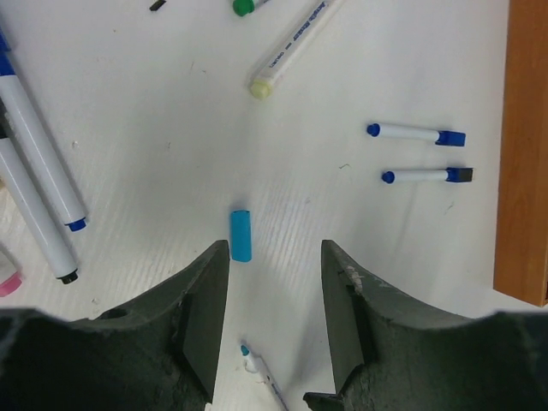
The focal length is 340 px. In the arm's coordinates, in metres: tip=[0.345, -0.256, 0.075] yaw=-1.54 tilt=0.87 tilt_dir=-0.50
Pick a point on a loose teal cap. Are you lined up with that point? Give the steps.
Loose teal cap: at (241, 235)
Going straight down, the gripper lands at: (222, 223)
Error right in the picture ≈ 0.009 m
Error up in the picture ≈ -0.007 m
Picture right, in the arm's axes = (cos(yaw), sin(yaw)) = (cos(-1.54), sin(-1.54)) = (0.031, -1.000)
Picture up, in the arm's axes = (-sin(yaw), cos(yaw)) = (1.000, 0.031)
Move = error right × picture right + error up × picture up = 0.009 × (0.031, -1.000) + (-0.007) × (1.000, 0.031) = (-0.007, -0.009) m
Goal = tip + move = (0.345, -0.256) + (-0.007, -0.009) = (0.338, -0.265) m
Distance to move = √((-0.007)² + (-0.009)²) = 0.011 m
Lined up (within 0.02 m)? 0.011 < 0.02, so yes
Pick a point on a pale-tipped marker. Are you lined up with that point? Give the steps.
Pale-tipped marker: at (291, 47)
Going straight down, the gripper lands at: (222, 223)
Error right in the picture ≈ 0.043 m
Error up in the picture ≈ 0.104 m
Picture right, in the arm's axes = (cos(yaw), sin(yaw)) = (cos(-1.54), sin(-1.54)) = (0.031, -1.000)
Picture up, in the arm's axes = (-sin(yaw), cos(yaw)) = (1.000, 0.031)
Move = error right × picture right + error up × picture up = 0.043 × (0.031, -1.000) + 0.104 × (1.000, 0.031) = (0.105, -0.040) m
Goal = tip + move = (0.345, -0.256) + (0.105, -0.040) = (0.450, -0.296) m
Distance to move = √(0.105² + (-0.040)²) = 0.112 m
Lined up (within 0.02 m)? 0.112 ≥ 0.02, so no
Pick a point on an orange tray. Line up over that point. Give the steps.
Orange tray: at (522, 145)
Going straight down, the gripper lands at: (222, 223)
Error right in the picture ≈ 0.297 m
Error up in the picture ≈ 0.046 m
Picture right, in the arm's axes = (cos(yaw), sin(yaw)) = (cos(-1.54), sin(-1.54)) = (0.031, -1.000)
Picture up, in the arm's axes = (-sin(yaw), cos(yaw)) = (1.000, 0.031)
Move = error right × picture right + error up × picture up = 0.297 × (0.031, -1.000) + 0.046 × (1.000, 0.031) = (0.055, -0.296) m
Goal = tip + move = (0.345, -0.256) + (0.055, -0.296) = (0.400, -0.552) m
Distance to move = √(0.055² + (-0.296)²) = 0.301 m
Lined up to begin with (within 0.02 m)? 0.301 ≥ 0.02, so no
